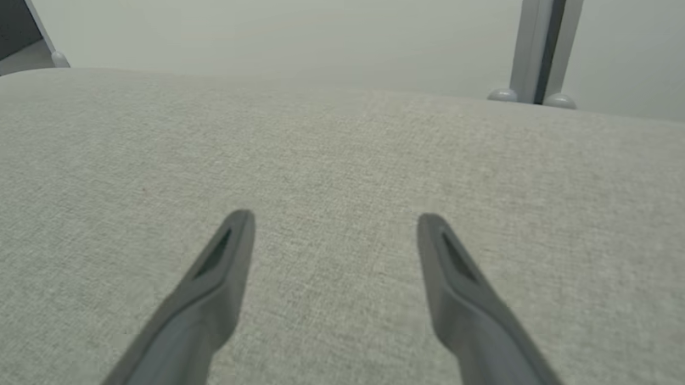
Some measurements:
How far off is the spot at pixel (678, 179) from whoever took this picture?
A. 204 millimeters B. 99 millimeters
A
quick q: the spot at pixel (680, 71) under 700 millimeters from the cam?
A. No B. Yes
B
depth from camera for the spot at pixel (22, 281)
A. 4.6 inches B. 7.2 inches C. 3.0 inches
B
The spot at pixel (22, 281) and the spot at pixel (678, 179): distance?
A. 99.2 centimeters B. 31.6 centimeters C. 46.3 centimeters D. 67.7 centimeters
B
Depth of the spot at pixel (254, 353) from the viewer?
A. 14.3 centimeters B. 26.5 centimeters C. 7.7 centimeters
A
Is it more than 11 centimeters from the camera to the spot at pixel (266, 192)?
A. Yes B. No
A
